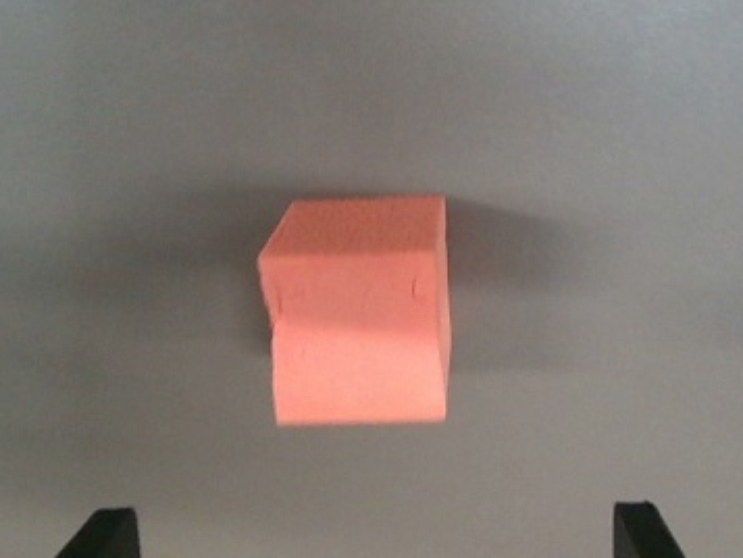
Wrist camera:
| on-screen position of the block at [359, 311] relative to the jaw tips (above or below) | above |
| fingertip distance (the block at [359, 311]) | 11 cm |
